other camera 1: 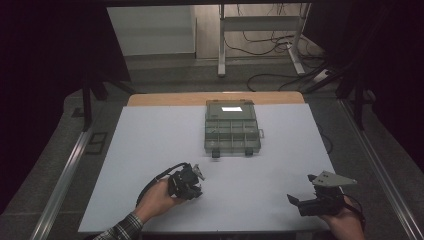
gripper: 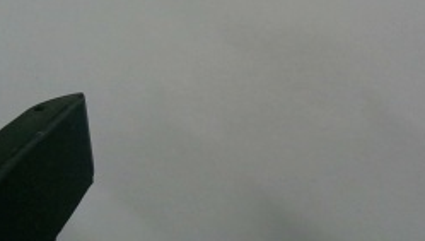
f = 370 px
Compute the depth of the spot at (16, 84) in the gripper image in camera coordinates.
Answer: 0.193 metres
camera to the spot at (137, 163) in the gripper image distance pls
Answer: 0.170 metres
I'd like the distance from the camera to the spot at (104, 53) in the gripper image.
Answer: 0.198 metres
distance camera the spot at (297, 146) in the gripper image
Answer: 0.169 metres
